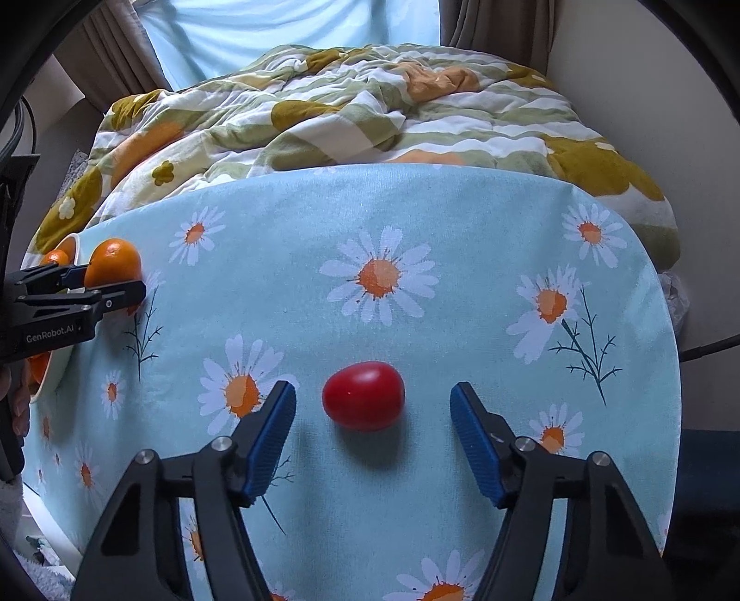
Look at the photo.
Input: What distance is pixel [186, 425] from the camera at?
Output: The depth is 13.1 centimetres.
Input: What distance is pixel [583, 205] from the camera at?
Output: The depth is 15.7 centimetres.
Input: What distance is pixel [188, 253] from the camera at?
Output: The depth is 17.5 centimetres.
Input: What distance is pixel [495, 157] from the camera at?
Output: The depth is 36.3 centimetres.
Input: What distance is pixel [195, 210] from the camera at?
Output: The depth is 19.2 centimetres.
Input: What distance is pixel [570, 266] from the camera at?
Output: The depth is 14.2 centimetres.
